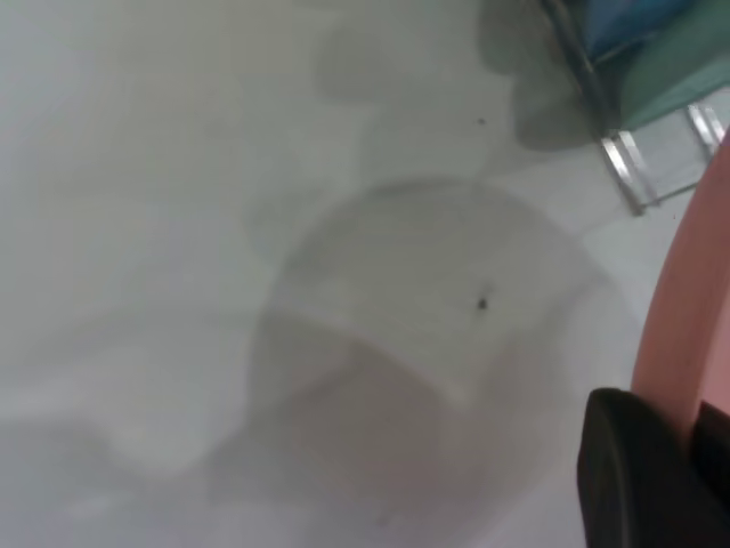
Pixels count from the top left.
The scene depth at pixel (319,281) is 23.4 cm.
A straight line from pixel (288,516) to pixel (453,55) would be 19.3 cm long.
The camera is separated from pixel (519,110) by 30.7 cm.
Between pixel (288,516) and pixel (500,462), the nearer to the camera turns out to be pixel (288,516).
Of pixel (233,244) and pixel (453,55), the one with the larger depth is pixel (453,55).
